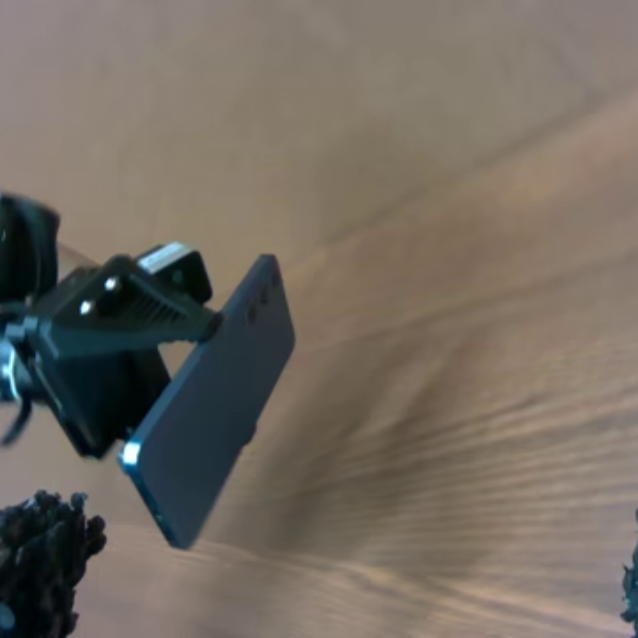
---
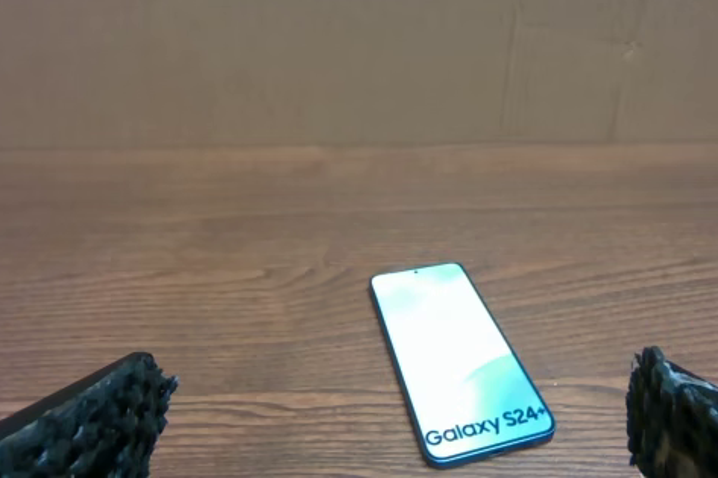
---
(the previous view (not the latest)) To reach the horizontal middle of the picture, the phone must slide right.
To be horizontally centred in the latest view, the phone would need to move left.
